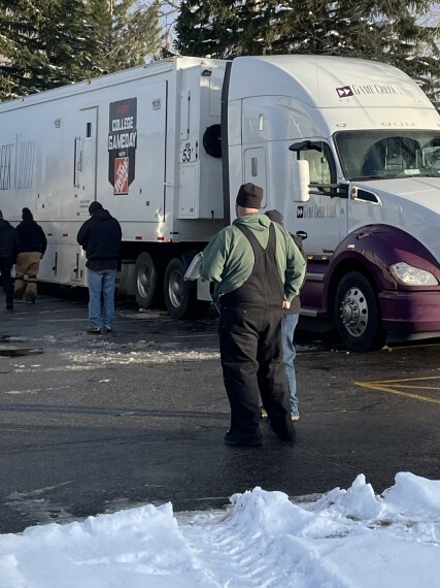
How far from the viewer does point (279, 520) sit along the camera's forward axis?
589 centimetres

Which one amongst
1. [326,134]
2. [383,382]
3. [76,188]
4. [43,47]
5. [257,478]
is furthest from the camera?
[43,47]

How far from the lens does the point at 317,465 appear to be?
7.98m

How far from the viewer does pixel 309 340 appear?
52.0 ft

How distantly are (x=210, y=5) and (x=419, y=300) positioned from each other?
640 inches

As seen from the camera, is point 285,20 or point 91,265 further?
point 285,20

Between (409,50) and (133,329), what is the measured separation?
12165mm

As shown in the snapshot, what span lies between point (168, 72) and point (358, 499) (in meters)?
13.1

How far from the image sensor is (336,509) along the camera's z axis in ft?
20.2

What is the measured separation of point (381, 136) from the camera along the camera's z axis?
15375 millimetres

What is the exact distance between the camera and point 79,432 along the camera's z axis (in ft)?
30.8

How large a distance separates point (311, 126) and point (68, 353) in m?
4.23

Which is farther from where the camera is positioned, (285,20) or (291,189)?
(285,20)

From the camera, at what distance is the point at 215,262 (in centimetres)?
859

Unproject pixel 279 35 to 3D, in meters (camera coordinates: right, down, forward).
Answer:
(1.37, -5.98, 27.50)

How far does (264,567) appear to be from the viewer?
207 inches

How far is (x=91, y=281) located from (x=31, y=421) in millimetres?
6696

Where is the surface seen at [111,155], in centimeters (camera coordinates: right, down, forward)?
(-182, -233, 2029)

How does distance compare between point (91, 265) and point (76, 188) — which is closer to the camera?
point (91, 265)

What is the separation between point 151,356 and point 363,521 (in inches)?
327

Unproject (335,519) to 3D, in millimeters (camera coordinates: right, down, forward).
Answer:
(562, 1089, 5925)

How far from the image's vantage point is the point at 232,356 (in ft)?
28.3

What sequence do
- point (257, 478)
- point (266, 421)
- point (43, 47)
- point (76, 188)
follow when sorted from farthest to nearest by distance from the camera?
point (43, 47)
point (76, 188)
point (266, 421)
point (257, 478)
